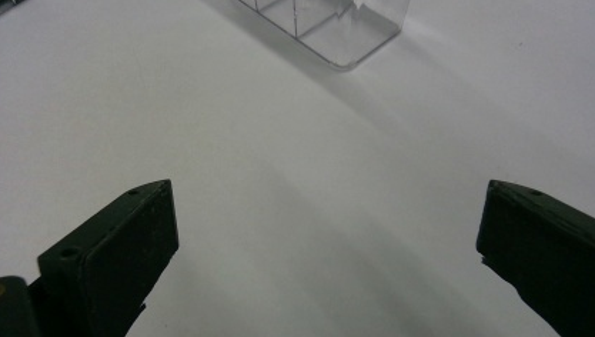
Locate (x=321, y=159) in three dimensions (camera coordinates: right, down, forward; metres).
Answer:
(0.013, -0.005, 0.162)

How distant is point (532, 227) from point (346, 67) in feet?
0.48

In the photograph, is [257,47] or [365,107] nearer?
[365,107]

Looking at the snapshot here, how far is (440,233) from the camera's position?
140 mm

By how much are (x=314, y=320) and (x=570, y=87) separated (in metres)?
0.19

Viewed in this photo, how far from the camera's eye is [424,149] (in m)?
0.16

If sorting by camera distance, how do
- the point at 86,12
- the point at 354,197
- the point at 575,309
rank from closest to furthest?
the point at 575,309 < the point at 354,197 < the point at 86,12

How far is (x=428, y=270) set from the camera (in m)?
0.13

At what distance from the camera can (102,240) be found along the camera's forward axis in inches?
2.41

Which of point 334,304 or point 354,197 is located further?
point 354,197

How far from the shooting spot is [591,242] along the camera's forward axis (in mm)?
60

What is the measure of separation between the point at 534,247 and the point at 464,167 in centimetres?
9.1

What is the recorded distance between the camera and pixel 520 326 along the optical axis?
0.12 m

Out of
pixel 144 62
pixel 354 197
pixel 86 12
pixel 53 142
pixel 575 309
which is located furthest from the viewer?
pixel 86 12

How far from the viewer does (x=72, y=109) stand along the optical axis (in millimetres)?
186

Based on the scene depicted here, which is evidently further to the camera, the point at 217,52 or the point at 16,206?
the point at 217,52

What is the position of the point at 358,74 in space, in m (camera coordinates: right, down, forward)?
(0.037, -0.057, 0.189)

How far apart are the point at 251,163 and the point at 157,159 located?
0.168ft

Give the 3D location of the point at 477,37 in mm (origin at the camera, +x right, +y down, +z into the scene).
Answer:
(117, -85, 200)

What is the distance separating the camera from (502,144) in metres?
0.16

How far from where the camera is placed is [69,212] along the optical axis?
15.3 centimetres

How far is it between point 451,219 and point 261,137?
103 millimetres

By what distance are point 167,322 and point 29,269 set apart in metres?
0.07
